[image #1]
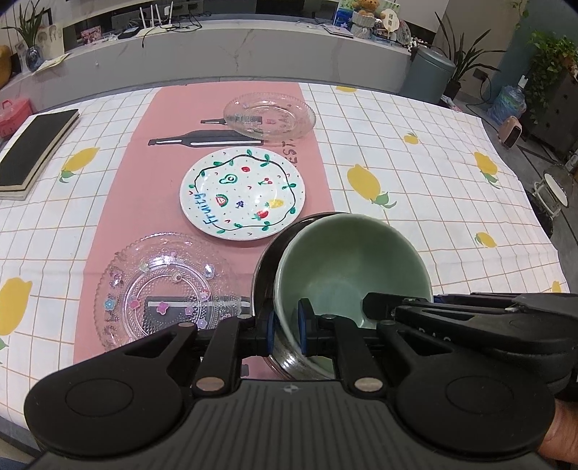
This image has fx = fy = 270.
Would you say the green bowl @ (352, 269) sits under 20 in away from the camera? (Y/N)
Y

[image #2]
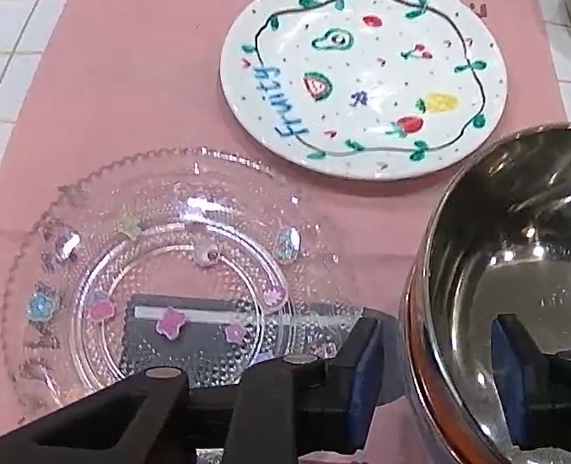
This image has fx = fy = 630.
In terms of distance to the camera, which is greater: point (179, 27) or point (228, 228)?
point (179, 27)

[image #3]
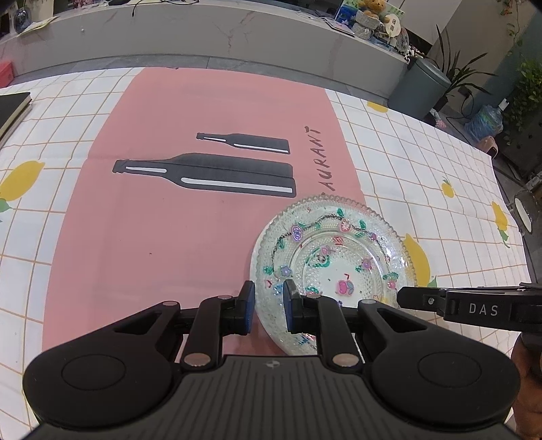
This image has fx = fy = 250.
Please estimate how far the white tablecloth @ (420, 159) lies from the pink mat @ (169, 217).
about 15.1 in

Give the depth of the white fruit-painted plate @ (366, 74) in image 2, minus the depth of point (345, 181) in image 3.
1.9 in

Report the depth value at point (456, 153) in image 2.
about 11.4 in

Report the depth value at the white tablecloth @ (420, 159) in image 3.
about 14.1 in

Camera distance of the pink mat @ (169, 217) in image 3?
about 7.8 in

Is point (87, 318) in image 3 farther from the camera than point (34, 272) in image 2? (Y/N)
N

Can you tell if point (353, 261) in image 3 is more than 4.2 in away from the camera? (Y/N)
Y

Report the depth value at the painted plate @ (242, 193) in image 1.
about 12.5 in

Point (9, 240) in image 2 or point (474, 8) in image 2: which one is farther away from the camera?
point (474, 8) in image 2

